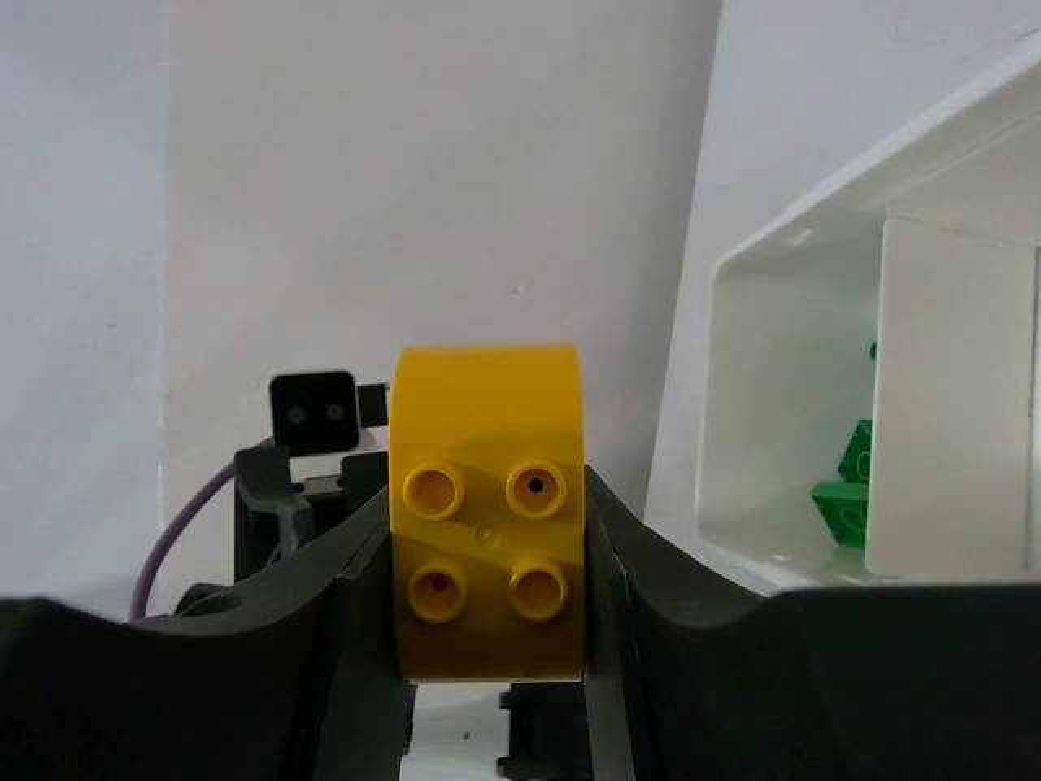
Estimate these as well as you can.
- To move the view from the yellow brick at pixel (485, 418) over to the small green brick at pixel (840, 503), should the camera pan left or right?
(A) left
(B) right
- B
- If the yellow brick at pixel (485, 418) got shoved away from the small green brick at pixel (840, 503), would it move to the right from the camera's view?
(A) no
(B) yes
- A
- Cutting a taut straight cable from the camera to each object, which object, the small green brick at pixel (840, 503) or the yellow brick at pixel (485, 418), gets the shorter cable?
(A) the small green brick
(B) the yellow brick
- B
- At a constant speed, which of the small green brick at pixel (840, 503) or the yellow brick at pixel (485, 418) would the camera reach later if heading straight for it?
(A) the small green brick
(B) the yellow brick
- A
